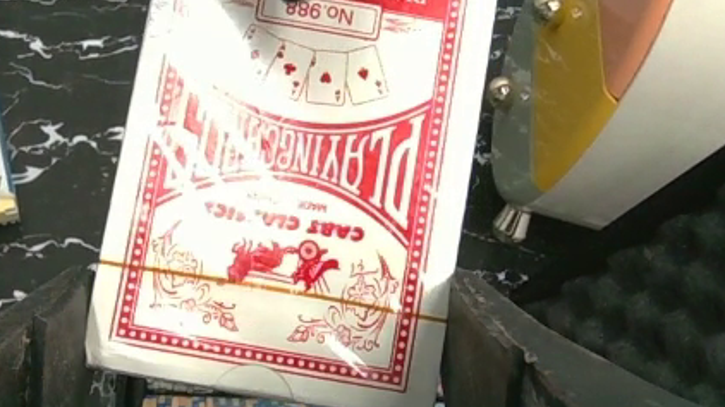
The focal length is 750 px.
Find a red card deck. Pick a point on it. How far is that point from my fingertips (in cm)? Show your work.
Where the fingertips would meet: pixel (269, 285), depth ≈ 14.9 cm
Red card deck: pixel (279, 248), depth ≈ 13.5 cm
Ahead = object depth − fingertip depth = 13.5 − 14.9 = -1.4 cm
Right of the fingertips ≈ 0.2 cm
Down from the fingertips ≈ -0.8 cm
Straight-line distance = √(ahead² + right² + down²) = √((-1.4)² + 0.2² + (-0.8)²) = 1.6 cm
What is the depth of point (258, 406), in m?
0.38
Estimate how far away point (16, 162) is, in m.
0.48
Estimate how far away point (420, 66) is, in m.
0.14
